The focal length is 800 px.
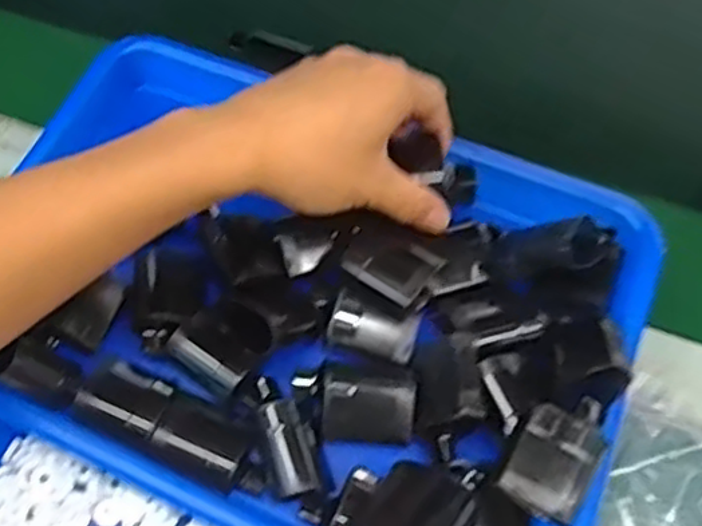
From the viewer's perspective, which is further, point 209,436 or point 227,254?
point 227,254

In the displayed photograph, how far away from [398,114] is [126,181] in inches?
5.67

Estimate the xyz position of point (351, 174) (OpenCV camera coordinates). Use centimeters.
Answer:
(-0.2, -4.0, 37.0)

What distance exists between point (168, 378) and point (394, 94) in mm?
174

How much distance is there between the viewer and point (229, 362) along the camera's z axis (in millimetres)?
376

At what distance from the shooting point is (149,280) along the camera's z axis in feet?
1.319

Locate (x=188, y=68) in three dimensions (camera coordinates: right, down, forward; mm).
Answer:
(-103, -122, 490)

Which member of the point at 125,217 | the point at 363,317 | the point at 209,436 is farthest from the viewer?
the point at 363,317

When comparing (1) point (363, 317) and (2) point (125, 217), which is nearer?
(2) point (125, 217)

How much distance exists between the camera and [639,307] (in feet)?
1.424

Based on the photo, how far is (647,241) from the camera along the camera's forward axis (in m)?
0.453

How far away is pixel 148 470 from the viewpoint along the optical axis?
36.1 centimetres

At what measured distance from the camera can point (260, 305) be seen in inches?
15.94

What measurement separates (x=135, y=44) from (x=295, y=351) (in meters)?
0.219

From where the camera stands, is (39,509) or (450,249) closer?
(39,509)

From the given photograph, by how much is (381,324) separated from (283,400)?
6.9cm

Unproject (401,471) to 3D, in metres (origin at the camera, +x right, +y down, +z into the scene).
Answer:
(0.020, 0.093, 0.369)

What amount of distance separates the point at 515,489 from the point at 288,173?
0.166m

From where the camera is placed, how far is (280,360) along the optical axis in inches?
15.56

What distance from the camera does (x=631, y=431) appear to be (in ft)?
1.470

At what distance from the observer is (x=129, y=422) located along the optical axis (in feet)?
1.199

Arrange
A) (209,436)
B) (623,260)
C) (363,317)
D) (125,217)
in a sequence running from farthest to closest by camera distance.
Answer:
(623,260)
(363,317)
(209,436)
(125,217)

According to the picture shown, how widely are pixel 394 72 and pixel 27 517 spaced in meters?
0.280
